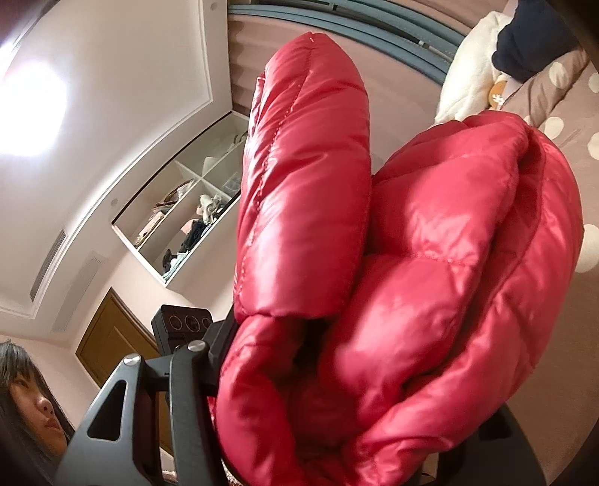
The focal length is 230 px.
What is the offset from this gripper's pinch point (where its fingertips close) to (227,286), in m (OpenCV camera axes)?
(-0.541, 0.271, 1.518)

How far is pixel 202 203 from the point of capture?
5.597ft

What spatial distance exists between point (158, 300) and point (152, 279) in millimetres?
184

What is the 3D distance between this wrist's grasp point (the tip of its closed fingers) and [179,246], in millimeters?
1867

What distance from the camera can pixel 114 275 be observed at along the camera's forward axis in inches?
62.52

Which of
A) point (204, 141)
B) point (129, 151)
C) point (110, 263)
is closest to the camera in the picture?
point (129, 151)

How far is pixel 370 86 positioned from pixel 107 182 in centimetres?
213.8

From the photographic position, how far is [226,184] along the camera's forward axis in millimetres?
1823

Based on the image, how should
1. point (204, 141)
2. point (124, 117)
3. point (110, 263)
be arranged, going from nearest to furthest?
point (124, 117) → point (110, 263) → point (204, 141)

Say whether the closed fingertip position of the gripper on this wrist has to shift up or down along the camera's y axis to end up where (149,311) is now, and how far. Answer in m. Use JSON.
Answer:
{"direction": "down", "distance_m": 0.491}

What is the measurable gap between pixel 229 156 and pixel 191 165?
1.374ft

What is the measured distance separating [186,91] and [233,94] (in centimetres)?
54.1

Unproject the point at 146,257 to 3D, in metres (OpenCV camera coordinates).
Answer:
(-1.273, 0.097, 1.608)

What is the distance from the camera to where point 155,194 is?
6.041 feet

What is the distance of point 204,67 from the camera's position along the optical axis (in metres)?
1.432

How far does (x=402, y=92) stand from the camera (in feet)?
3.614

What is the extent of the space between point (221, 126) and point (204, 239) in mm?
1323

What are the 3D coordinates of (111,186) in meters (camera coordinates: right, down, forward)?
(-1.579, -0.491, 1.401)

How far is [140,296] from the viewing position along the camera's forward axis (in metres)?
1.540

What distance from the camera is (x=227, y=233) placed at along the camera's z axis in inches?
68.89

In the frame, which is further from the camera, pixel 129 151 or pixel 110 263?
pixel 110 263

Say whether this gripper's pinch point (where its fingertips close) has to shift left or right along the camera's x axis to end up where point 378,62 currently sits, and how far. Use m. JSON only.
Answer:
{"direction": "right", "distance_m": 0.473}

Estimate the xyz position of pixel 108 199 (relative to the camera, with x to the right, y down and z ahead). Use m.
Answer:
(-1.630, -0.388, 1.432)

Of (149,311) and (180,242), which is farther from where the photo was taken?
(180,242)

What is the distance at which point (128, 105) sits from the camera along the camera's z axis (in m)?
1.126

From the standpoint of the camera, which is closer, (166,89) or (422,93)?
(422,93)

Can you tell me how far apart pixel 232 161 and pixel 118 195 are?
1.099 m
